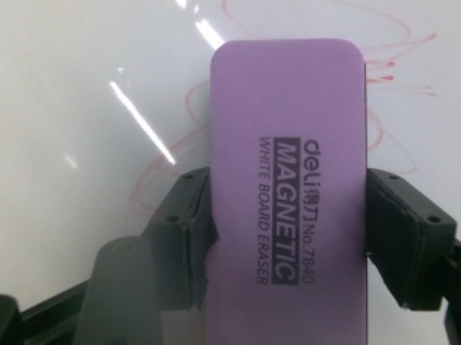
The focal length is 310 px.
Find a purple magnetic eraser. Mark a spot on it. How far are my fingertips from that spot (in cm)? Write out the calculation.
Where the fingertips would meet: pixel (283, 190), depth ~ 11.2 cm
Purple magnetic eraser: pixel (285, 262), depth ~ 8.6 cm
Forward = object depth - fingertip depth = 8.6 - 11.2 = -2.6 cm
Right of the fingertips ~ -0.1 cm
Down from the fingertips ~ 1.8 cm
Total distance = sqrt(forward**2 + right**2 + down**2) = sqrt((-2.6)**2 + (-0.1)**2 + 1.8**2) = 3.2 cm
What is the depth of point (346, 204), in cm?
8.5
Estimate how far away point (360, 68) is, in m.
0.085
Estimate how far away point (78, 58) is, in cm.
12.6
